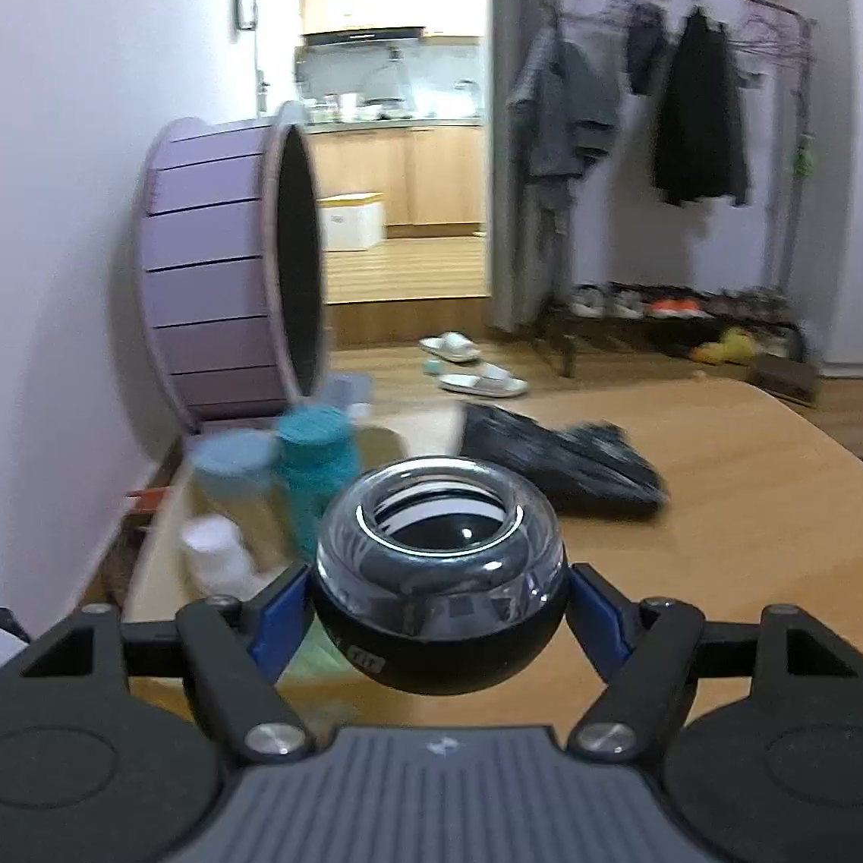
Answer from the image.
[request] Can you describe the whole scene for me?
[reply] A gripper holds a round object with a clear top and a dark base above a wooden table, where some containers and a crumpled dark bag are sitting. Behind the table are a large upright wheel against the wall, a clothes rack with shoes beneath it, and a pair of slippers on the floor. A doorway at the back leads to a lit kitchen with wooden cabinets.
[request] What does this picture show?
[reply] It shows a gripper holding a round object over a table in a home, with a kitchen visible through a doorway.
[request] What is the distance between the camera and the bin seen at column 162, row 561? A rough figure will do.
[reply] about 26 centimetres
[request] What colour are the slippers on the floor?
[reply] White
